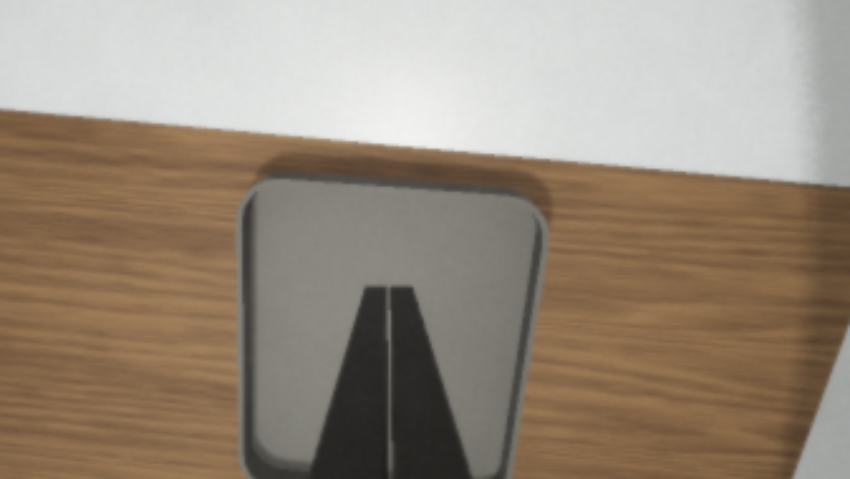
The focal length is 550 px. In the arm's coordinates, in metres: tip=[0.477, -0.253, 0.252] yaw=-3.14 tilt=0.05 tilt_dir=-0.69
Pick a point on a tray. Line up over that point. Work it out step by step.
Tray: at (319, 293)
Going straight down, the gripper lands at: (400, 166)
Offset right in the picture ≈ -0.053 m
Offset up in the picture ≈ -0.083 m
Picture right, in the arm's axes = (cos(yaw), sin(yaw)) = (cos(-3.14), sin(-3.14)) = (-1.000, -0.002)
Picture up, in the arm's axes = (-sin(yaw), cos(yaw)) = (0.002, -1.000)
Move = offset right × picture right + offset up × picture up = -0.053 × (-1.000, -0.002) + (-0.083) × (0.002, -1.000) = (0.053, 0.083) m
New position = tip + move = (0.477, -0.253) + (0.053, 0.083) = (0.530, -0.170) m
Distance to move = √(0.053² + 0.083²) = 0.098 m
Lined up before moving (within 0.02 m)? 0.098 ≥ 0.02, so no
